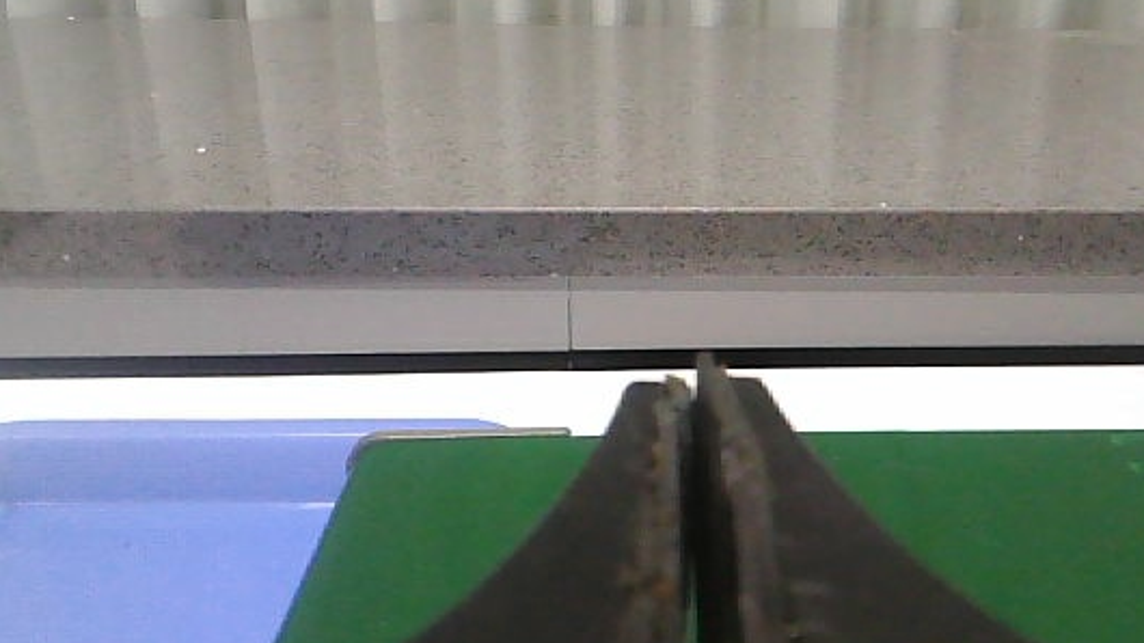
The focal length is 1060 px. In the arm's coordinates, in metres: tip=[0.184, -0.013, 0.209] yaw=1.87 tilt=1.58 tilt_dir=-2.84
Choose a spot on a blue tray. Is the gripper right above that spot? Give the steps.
Blue tray: at (150, 577)
Going straight down, the gripper lands: below the picture
Offset right in the picture ≈ -0.204 m
Offset up in the picture ≈ 0.249 m
Picture right, in the arm's axes = (cos(yaw), sin(yaw)) = (cos(1.87), sin(1.87)) = (-0.295, 0.956)
Picture up, in the arm's axes = (-sin(yaw), cos(yaw)) = (-0.956, -0.295)
Move = offset right × picture right + offset up × picture up = -0.204 × (-0.295, 0.956) + 0.249 × (-0.956, -0.295) = (-0.178, -0.268) m
Goal = tip + move = (0.184, -0.013) + (-0.178, -0.268) = (0.006, -0.281) m
Length of the move = √((-0.178)² + (-0.268)²) = 0.322 m
Lined up (within 0.02 m)? 0.322 ≥ 0.02, so no
